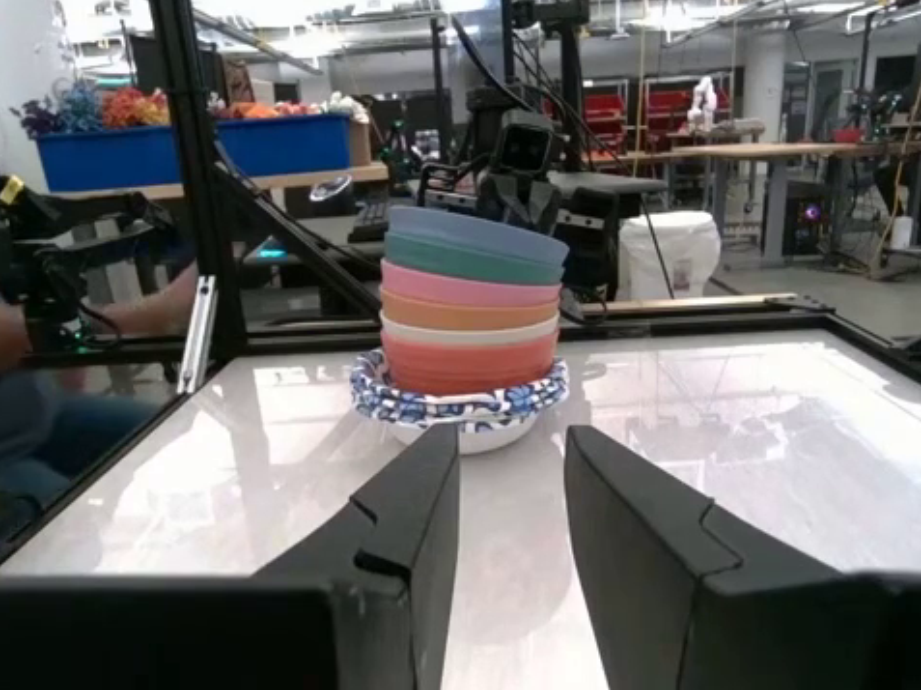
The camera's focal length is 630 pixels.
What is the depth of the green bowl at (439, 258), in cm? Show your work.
Physical size ≈ 14.2 cm
Opposite edges: (386, 246), (556, 283)
Apparent size = sqrt((556 - 386)^2 + (283 - 246)^2) = 174 px
Depth = focal length * physical size / apparent size = 630 * 14.2 / 174 = 51.4 cm
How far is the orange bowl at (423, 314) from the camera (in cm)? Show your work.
Physical size ≈ 13.6 cm
Opposite edges: (383, 306), (547, 318)
Apparent size = sqrt((547 - 383)^2 + (318 - 306)^2) = 164 px
Depth = focal length * physical size / apparent size = 630 * 13.6 / 164 = 52.2 cm
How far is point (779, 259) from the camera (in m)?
4.717
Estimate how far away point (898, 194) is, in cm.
444.4
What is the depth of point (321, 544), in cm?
6.3
